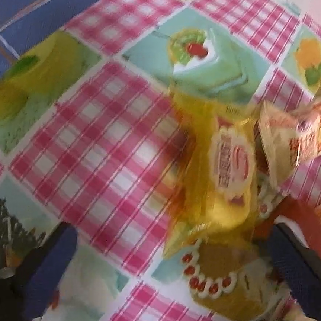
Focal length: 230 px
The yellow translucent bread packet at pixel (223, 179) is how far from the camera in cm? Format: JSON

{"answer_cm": 12.4}

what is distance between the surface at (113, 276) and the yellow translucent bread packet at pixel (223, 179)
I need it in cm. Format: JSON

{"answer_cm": 9.8}

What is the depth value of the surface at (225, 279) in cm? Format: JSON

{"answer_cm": 15.1}

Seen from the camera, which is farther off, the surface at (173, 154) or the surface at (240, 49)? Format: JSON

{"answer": "surface at (240, 49)"}

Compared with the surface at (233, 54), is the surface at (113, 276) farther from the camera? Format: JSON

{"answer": false}

